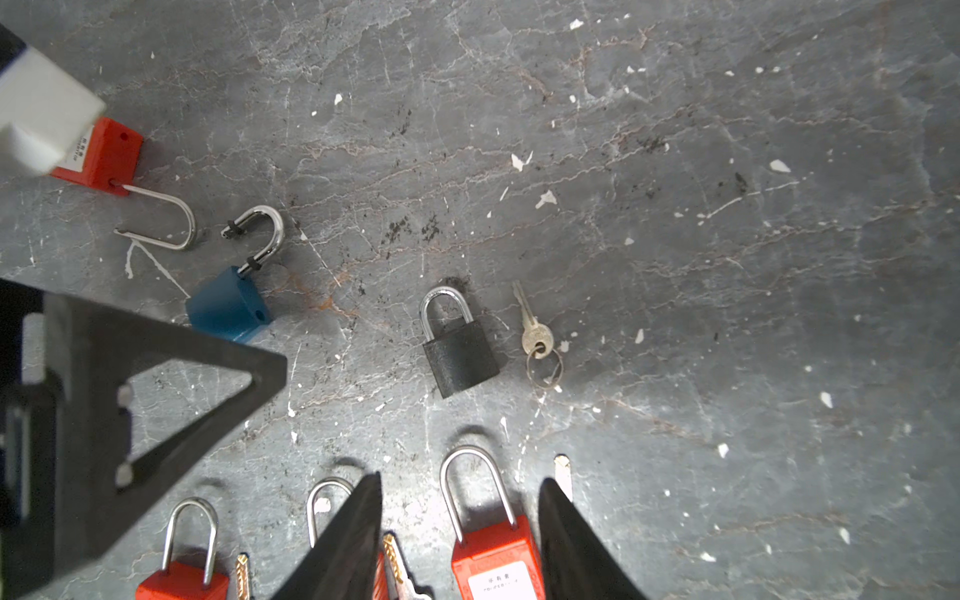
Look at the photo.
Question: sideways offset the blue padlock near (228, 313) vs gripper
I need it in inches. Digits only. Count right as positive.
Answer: -4.9

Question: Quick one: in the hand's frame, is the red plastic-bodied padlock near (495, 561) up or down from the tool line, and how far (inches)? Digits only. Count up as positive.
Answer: -3.1

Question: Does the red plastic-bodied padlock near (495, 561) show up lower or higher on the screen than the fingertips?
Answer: lower

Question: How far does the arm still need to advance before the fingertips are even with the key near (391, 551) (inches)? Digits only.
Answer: 1.7

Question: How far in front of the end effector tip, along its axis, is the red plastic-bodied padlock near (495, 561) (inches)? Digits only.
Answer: 1.0

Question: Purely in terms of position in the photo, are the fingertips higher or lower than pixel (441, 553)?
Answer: higher

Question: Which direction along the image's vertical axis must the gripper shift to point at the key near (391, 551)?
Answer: down

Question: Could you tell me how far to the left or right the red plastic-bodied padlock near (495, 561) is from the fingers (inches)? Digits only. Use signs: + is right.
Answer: +0.7

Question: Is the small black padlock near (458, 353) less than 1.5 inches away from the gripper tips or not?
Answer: no

